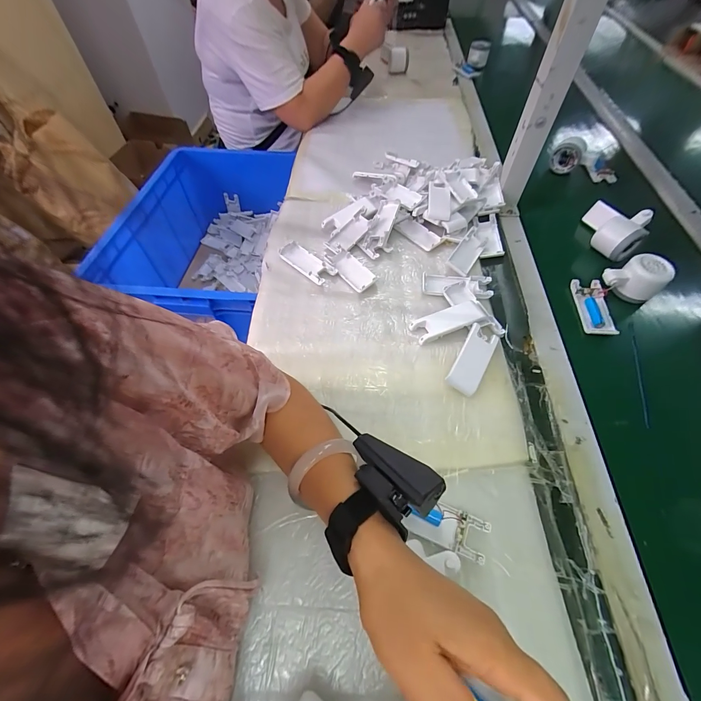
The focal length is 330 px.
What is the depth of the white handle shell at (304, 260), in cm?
54.5
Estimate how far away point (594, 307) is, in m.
0.49
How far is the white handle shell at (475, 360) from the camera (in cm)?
43.1
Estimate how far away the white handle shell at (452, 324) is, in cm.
46.7
